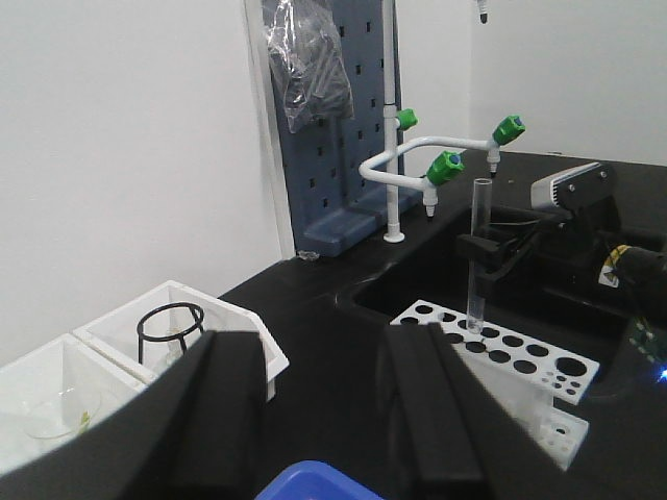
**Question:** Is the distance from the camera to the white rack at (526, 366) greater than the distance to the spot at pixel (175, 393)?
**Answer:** yes

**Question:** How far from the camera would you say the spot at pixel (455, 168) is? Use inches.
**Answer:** 30.9

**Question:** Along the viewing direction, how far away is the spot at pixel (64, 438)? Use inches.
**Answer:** 23.8

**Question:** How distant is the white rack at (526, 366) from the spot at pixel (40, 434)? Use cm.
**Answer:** 55.6

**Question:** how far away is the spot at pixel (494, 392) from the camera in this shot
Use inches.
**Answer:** 22.7

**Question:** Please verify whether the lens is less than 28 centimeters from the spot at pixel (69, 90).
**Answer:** no

